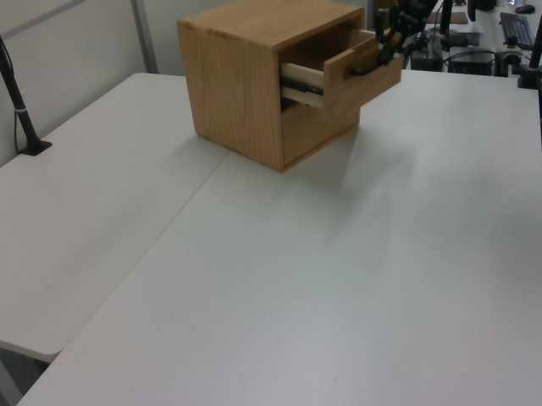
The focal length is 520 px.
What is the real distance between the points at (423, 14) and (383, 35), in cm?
10.3
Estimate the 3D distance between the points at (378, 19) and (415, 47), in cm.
10.0
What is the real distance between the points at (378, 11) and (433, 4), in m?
0.112
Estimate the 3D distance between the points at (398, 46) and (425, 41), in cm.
5.7
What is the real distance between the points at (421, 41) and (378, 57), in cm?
9.6
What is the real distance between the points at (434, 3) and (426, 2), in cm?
1.9
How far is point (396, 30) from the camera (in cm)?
110.0
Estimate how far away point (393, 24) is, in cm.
108.9
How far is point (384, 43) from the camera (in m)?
1.123
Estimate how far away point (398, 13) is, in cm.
107.8
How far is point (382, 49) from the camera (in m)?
1.137
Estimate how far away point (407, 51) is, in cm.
111.5
